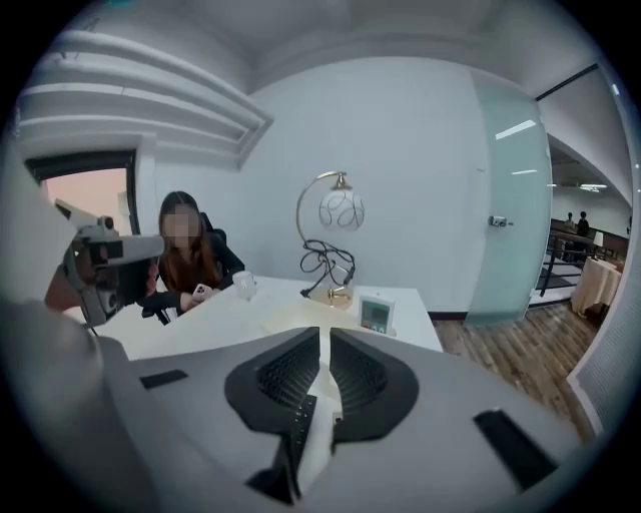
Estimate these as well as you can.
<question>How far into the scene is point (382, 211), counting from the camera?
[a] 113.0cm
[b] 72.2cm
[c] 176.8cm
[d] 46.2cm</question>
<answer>a</answer>
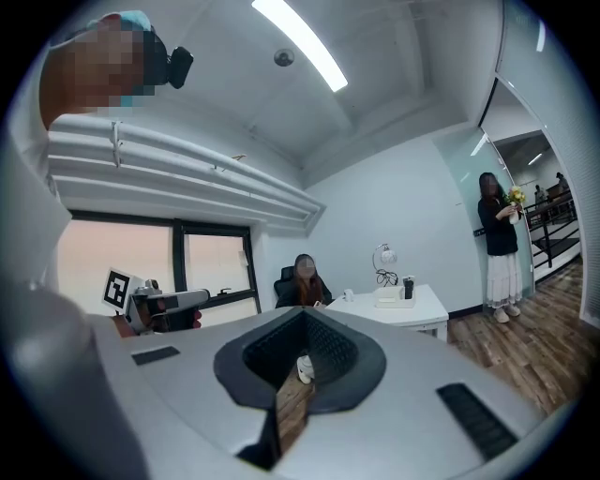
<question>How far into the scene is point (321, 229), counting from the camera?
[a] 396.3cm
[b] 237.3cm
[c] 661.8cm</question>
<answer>b</answer>
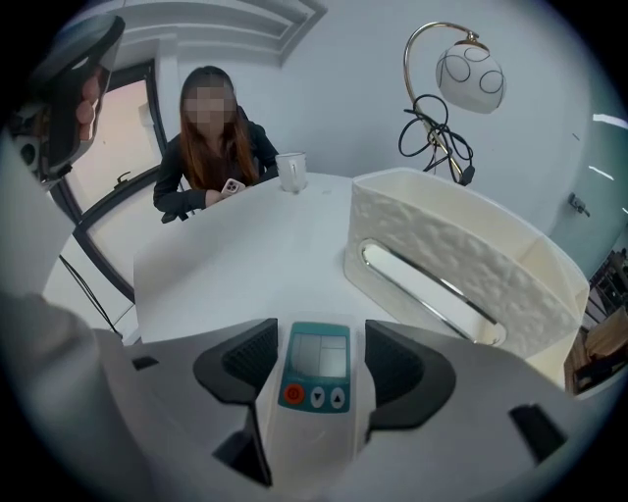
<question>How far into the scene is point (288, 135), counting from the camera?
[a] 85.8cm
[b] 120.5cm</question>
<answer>b</answer>
